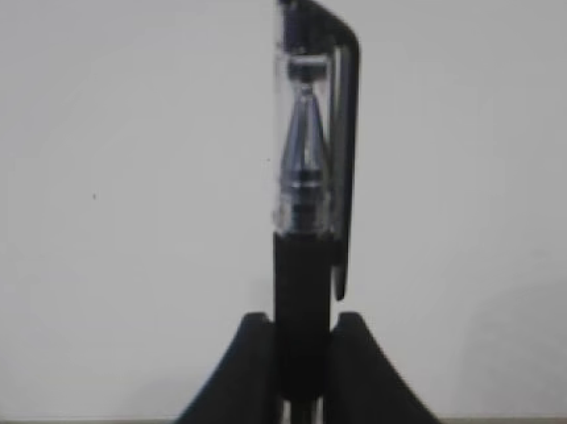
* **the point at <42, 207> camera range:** 440 millimeters.
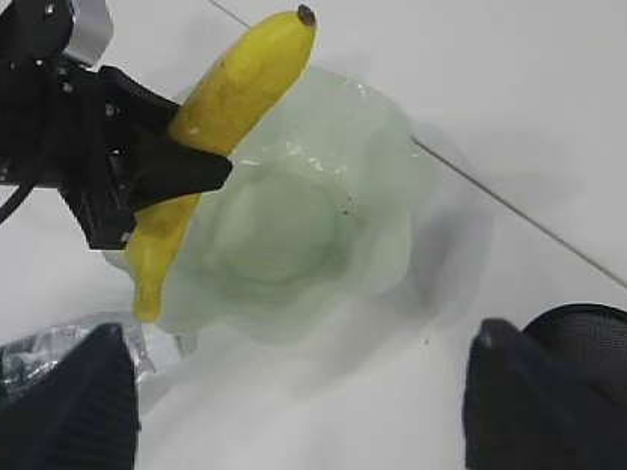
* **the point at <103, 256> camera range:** 541 millimeters.
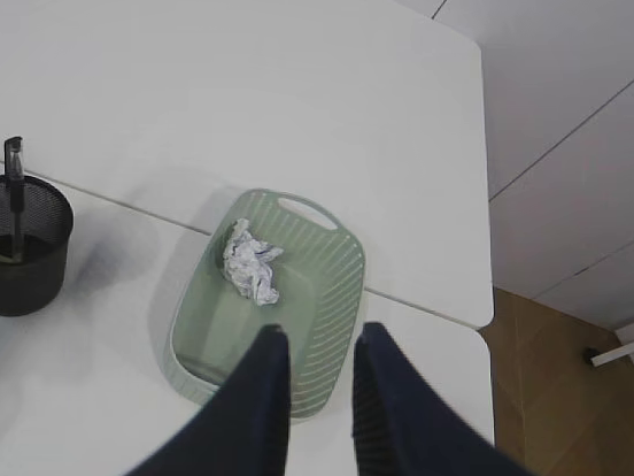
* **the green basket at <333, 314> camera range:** 582 millimeters.
